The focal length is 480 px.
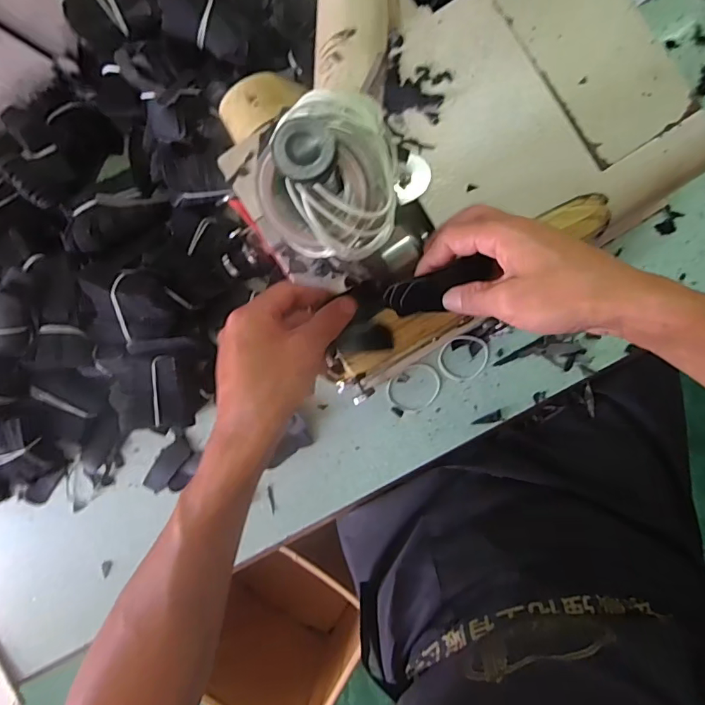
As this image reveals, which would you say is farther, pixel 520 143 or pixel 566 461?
pixel 566 461

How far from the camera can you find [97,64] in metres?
0.46

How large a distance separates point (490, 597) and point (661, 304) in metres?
0.30

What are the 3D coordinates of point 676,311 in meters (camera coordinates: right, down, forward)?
(0.173, -0.022, 0.241)

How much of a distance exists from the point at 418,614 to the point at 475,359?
252 mm

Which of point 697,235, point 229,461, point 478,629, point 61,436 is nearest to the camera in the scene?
point 229,461

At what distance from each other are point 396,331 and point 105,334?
11.65 inches

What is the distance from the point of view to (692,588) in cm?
44.4

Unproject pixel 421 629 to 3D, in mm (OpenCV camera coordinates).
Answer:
(66, 249, 447)

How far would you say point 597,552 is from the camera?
0.47 meters

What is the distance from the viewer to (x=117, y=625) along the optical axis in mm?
307

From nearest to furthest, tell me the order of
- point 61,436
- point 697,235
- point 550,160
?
point 550,160 → point 697,235 → point 61,436

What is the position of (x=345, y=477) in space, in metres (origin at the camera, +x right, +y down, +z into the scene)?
(-0.003, 0.137, 0.547)

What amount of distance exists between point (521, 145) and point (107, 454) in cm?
53.2

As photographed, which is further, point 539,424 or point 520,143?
point 539,424

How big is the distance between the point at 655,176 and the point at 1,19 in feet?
1.84

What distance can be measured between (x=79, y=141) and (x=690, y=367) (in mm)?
601

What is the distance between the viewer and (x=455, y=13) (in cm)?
35.8

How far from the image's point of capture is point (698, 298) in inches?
9.73

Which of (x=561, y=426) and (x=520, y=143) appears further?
(x=561, y=426)

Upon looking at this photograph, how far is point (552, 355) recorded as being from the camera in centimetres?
50.3

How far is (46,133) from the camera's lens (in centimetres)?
50.8

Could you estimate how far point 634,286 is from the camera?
0.25 m
